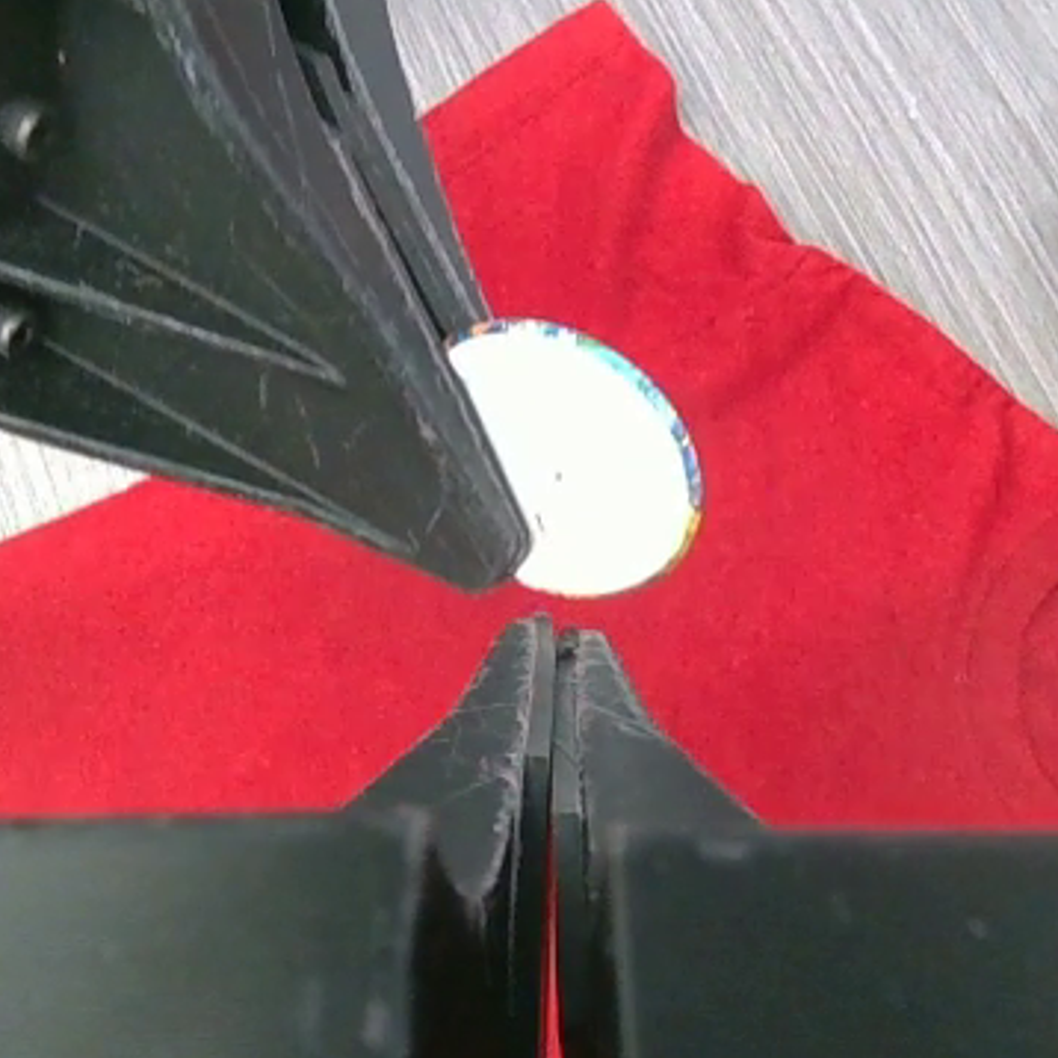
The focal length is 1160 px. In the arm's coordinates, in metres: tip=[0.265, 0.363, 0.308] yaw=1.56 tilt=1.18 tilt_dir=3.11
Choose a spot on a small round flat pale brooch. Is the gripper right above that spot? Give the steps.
Small round flat pale brooch: at (592, 477)
Spot straight below the gripper: (545, 804)
Gap right in the image ≈ 0.004 m
Gap up in the image ≈ 0.023 m
Image right, in the arm's axes = (cos(yaw), sin(yaw)) = (cos(1.56), sin(1.56)) = (0.011, 1.000)
Image up, in the arm's axes = (-sin(yaw), cos(yaw)) = (-1.000, 0.011)
Move = gap right × image right + gap up × image up = 0.004 × (0.011, 1.000) + 0.023 × (-1.000, 0.011) = (-0.023, 0.004) m
Target = tip + move = (0.265, 0.363) + (-0.023, 0.004) = (0.242, 0.367) m
Length of the move = √((-0.023)² + 0.004²) = 0.023 m
Lined up (within 0.02 m)? 0.023 ≥ 0.02, so no
